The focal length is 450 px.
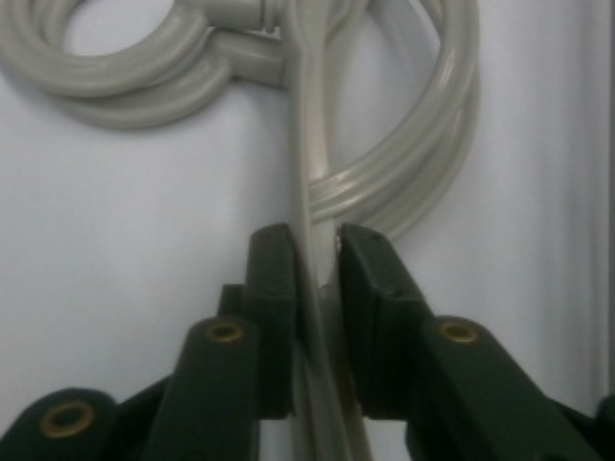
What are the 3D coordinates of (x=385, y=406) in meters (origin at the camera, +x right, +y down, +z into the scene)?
(0.013, 0.030, 0.078)

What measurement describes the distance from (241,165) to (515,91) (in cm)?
9.4

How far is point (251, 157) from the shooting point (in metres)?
0.12

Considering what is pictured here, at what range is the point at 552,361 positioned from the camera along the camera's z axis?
0.401 ft

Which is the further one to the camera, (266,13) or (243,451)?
(266,13)

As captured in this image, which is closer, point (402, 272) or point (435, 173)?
point (402, 272)

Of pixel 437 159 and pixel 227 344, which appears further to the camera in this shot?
pixel 437 159

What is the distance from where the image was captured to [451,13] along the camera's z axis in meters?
0.11

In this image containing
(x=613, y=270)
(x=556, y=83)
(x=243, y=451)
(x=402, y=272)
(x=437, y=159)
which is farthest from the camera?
(x=556, y=83)

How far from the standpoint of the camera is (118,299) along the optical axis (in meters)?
0.10

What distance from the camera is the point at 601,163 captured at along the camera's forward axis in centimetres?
14.8

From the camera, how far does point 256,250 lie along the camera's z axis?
0.09 meters

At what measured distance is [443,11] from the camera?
4.30 inches

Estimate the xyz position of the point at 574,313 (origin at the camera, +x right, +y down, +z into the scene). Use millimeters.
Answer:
(73, 23, 128)

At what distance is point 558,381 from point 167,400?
0.11 meters

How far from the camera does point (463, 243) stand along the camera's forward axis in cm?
12.9

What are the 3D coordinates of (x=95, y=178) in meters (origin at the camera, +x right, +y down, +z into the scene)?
(-0.056, -0.014, 0.114)

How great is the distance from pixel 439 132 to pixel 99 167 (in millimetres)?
85

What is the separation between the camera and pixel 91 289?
4.12 inches

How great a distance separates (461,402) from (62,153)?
110 mm

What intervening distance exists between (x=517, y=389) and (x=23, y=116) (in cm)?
12.9

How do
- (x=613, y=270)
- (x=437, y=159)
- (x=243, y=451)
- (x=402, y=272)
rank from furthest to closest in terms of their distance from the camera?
(x=613, y=270)
(x=437, y=159)
(x=402, y=272)
(x=243, y=451)
